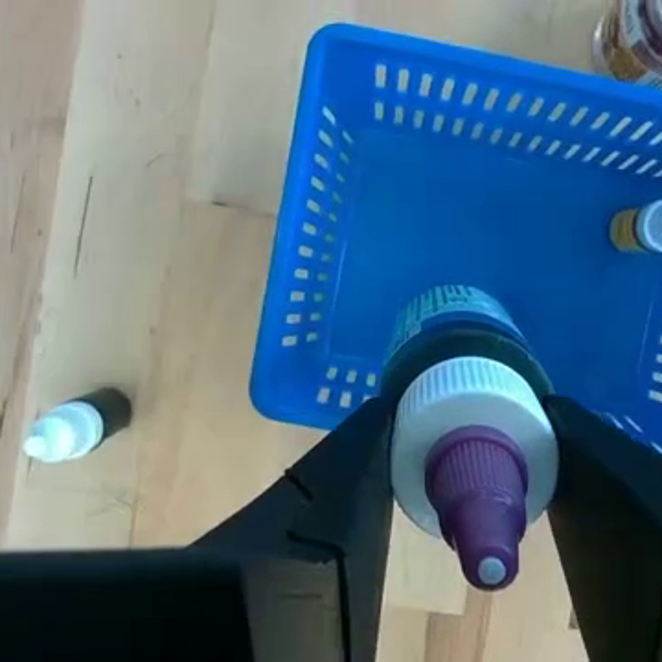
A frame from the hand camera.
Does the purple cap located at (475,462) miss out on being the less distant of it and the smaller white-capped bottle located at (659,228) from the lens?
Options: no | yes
no

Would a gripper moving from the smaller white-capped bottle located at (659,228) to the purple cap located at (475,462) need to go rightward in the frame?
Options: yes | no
no

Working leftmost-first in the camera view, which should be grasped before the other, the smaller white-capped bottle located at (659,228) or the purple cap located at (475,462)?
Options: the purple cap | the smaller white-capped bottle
the purple cap

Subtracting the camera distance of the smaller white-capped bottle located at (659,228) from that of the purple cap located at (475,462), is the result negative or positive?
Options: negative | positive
negative

